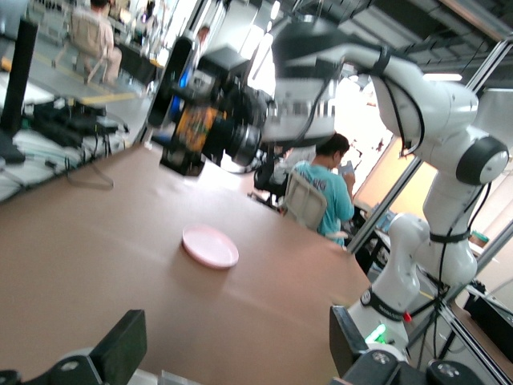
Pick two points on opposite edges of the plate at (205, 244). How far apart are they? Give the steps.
True span ≈ 18.7 cm
Opposite edges: (183, 233), (237, 260)
Span in the image = √((237 − 183)² + (260 − 233)²) = 60 px
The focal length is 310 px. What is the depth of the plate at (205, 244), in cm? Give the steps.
Distance = focal length × true span ÷ span in the image = 310 × 18.7 ÷ 60 = 96.6 cm
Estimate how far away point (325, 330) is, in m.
0.916
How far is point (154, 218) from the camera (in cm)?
97.3
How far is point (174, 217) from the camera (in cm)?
104.5
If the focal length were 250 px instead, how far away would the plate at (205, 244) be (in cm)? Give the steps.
Distance = focal length × true span ÷ span in the image = 250 × 18.7 ÷ 60 = 77.9 cm
